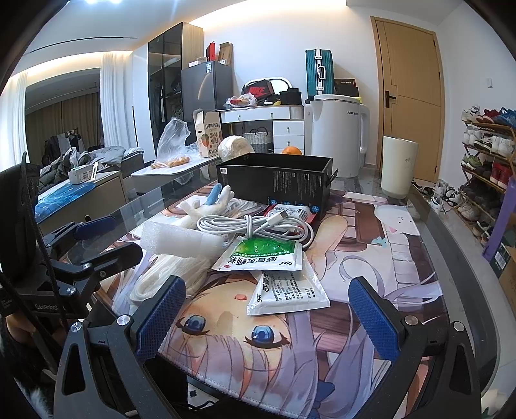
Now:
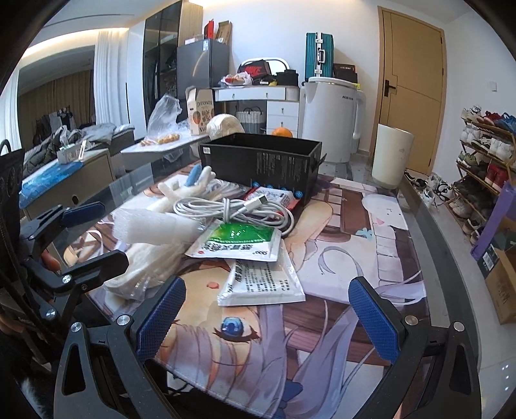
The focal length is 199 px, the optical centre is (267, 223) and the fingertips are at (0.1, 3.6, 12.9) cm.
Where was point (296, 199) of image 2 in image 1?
[313, 214]
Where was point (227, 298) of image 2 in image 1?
[256, 307]
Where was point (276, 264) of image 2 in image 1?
[300, 274]
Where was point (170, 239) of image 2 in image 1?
[196, 254]
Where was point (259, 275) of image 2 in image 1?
[285, 285]
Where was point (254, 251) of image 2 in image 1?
[280, 262]
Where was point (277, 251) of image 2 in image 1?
[301, 261]
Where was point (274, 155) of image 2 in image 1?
[290, 173]
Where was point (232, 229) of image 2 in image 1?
[255, 244]
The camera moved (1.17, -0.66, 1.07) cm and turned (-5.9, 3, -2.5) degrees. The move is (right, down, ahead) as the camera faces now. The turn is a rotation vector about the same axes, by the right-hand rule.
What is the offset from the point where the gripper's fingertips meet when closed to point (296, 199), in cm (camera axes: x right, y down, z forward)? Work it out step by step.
In image 1: (313, 214)
Lens distortion: small
Without the rotation = (313, 214) rotated by (5.9, -3, 2.5) degrees = (303, 195)
Shift in x = 303 - 296 = 7 px, too small to triangulate
Depth by eye ≈ 26.0 cm
Right of the camera = (x - centre x) · depth / focal length = (296 - 267) · 26.0 / 199 = 3.8 cm
Down from the camera = (y - centre y) · depth / focal length = (199 - 223) · 26.0 / 199 = -3.1 cm
Offset = (right, down, depth) - fingertips = (3.8, -3.1, 26.0) - (0.1, 3.6, 12.9) = (3.7, -6.7, 13.1) cm
Is that point where the fingertips would close? no
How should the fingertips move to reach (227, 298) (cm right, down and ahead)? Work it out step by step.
In image 1: (256, 307)
Lens distortion: too large to triangulate
Depth by eye ≈ 14.2 cm
Right of the camera ≈ -3.1 cm
Down from the camera ≈ 5.7 cm
Offset = (right, down, depth) - fingertips = (-3.1, 5.7, 14.2) - (0.1, 3.6, 12.9) = (-3.2, 2.1, 1.3) cm
Is that point where the fingertips would close? no
